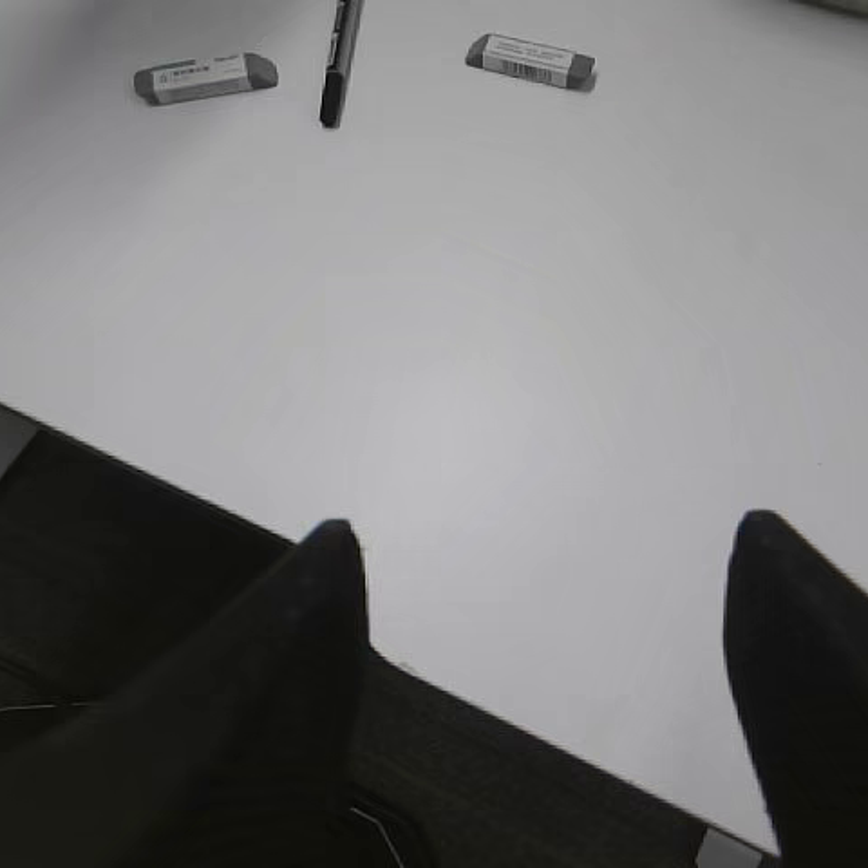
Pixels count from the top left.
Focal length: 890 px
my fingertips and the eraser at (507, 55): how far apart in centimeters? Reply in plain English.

My estimate: 37.6 centimetres.

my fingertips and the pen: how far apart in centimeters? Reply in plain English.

My estimate: 39.7 centimetres.

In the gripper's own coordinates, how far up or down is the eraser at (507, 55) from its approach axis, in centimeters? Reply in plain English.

It's 4.7 centimetres up in the gripper's frame.

